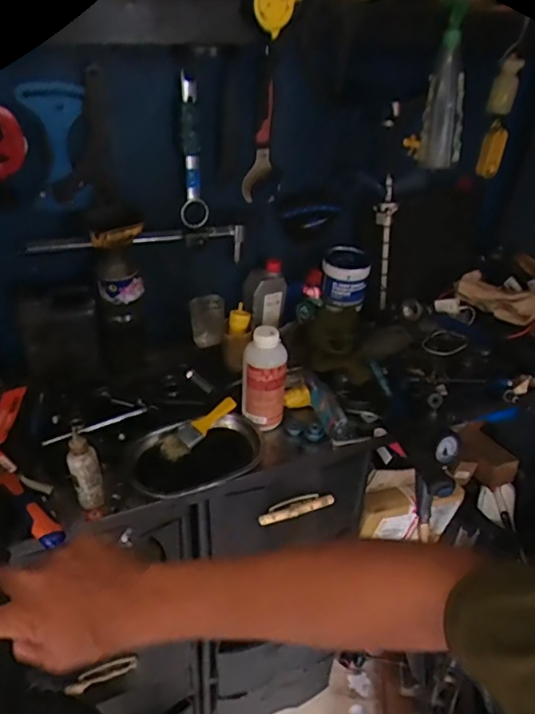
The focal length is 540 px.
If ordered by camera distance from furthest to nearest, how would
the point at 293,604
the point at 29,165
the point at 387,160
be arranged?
the point at 387,160 → the point at 29,165 → the point at 293,604

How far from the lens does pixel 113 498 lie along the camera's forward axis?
790 millimetres

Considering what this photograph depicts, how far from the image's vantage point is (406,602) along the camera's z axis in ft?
1.285

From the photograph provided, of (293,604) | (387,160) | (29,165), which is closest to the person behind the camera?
(293,604)

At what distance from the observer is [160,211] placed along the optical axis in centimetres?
96.7

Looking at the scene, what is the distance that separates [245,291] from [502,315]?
1.840ft

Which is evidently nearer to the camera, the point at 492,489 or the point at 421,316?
the point at 421,316

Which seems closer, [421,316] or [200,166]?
[200,166]

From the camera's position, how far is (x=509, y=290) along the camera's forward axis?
4.092 ft

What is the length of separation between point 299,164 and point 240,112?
181 mm

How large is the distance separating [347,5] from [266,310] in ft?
1.868

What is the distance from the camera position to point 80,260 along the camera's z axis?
36.36 inches

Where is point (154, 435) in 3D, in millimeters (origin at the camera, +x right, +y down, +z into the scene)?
(-185, 129, 887)

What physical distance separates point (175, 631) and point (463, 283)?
0.998 meters

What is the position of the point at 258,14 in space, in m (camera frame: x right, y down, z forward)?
(-0.011, -0.420, 0.663)

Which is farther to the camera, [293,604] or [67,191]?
[67,191]

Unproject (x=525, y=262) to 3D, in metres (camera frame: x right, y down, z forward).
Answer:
(0.607, -0.222, 1.270)

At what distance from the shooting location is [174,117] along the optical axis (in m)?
0.897

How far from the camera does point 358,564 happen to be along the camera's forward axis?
1.346ft

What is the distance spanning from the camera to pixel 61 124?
2.749ft

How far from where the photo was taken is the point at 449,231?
48.45 inches

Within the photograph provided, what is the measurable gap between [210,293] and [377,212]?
1.246 ft

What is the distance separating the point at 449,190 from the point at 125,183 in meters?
0.656
